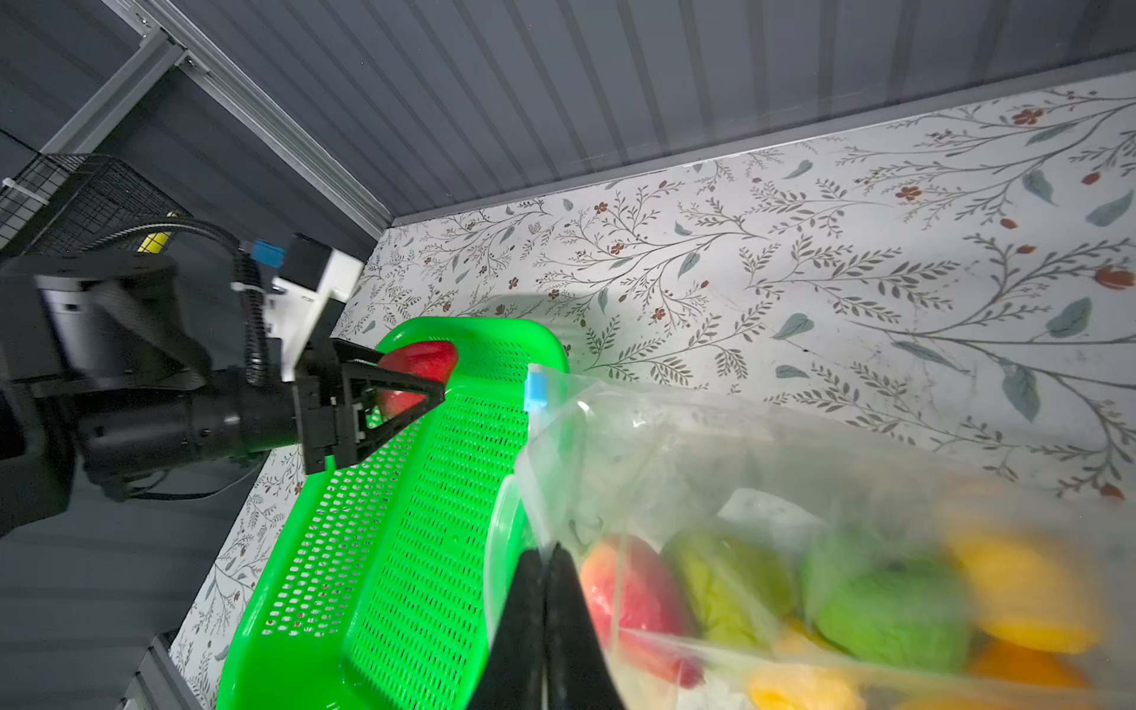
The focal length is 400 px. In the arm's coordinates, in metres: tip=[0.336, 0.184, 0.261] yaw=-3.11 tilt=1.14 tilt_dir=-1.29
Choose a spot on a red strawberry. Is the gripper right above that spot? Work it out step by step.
Red strawberry: pixel (428, 358)
Going straight down, the gripper lands at: (684, 608)
Offset right in the image ~ -0.169 m
Offset up in the image ~ 0.171 m
Image right, in the arm's axes = (cos(yaw), sin(yaw)) = (cos(-3.11), sin(-3.11)) = (-1.000, -0.032)
Image up, in the arm's axes = (-sin(yaw), cos(yaw)) = (0.032, -1.000)
Move = offset right * image right + offset up * image up = -0.169 * (-1.000, -0.032) + 0.171 * (0.032, -1.000) = (0.174, -0.166) m
Goal = tip + move = (0.336, 0.184) + (0.174, -0.166) = (0.510, 0.018) m
Distance to move = sqrt(0.174**2 + (-0.166)**2) = 0.240 m
Lined up (within 0.02 m)? 0.240 >= 0.02, so no
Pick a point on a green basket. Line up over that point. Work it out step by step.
Green basket: pixel (361, 629)
Going straight down, the gripper lands at: (684, 608)
Offset right in the image ~ -0.347 m
Offset up in the image ~ -0.001 m
Image right, in the arm's axes = (cos(yaw), sin(yaw)) = (cos(-3.11), sin(-3.11)) = (-1.000, -0.032)
Image up, in the arm's axes = (-sin(yaw), cos(yaw)) = (0.032, -1.000)
Move = offset right * image right + offset up * image up = -0.347 * (-1.000, -0.032) + (-0.001) * (0.032, -1.000) = (0.347, 0.012) m
Goal = tip + move = (0.336, 0.184) + (0.347, 0.012) = (0.683, 0.196) m
Distance to move = sqrt(0.347**2 + 0.012**2) = 0.347 m
Lined up before the move (within 0.02 m)? 0.347 >= 0.02, so no
